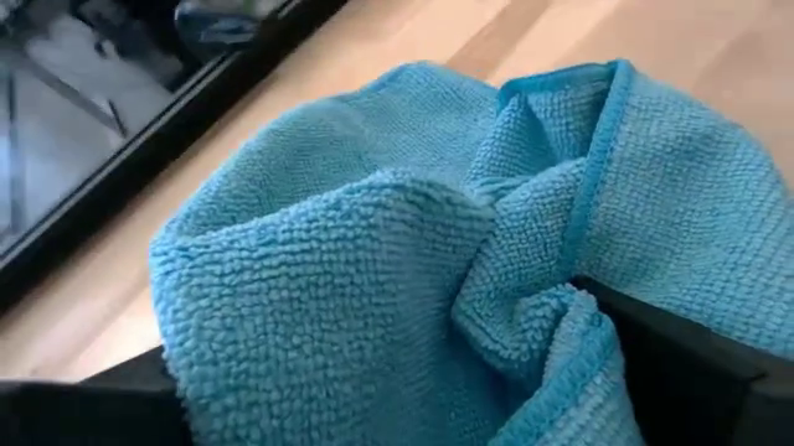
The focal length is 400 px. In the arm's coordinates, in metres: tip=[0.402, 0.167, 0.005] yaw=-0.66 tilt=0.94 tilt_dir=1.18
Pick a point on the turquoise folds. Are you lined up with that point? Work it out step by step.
Turquoise folds: at (408, 259)
Spot straight below the gripper: (437, 296)
Offset right in the picture: about 0.004 m
Offset up in the picture: about -0.006 m (measured parallel to the ground, though from here the point appears above the landing spot)
Picture right, in the arm's axes = (cos(yaw), sin(yaw)) = (cos(-0.66), sin(-0.66)) = (0.790, -0.613)
Picture up, in the arm's axes = (-sin(yaw), cos(yaw)) = (0.613, 0.790)
Move = offset right * picture right + offset up * picture up = 0.004 * (0.790, -0.613) + (-0.006) * (0.613, 0.790) = (-0.001, -0.007) m
Goal = tip + move = (0.402, 0.167) + (-0.001, -0.007) = (0.401, 0.160) m
Distance to move = sqrt((-0.001)^2 + (-0.007)^2) = 0.007 m
Lined up (within 0.02 m)? 0.007 < 0.02, so yes
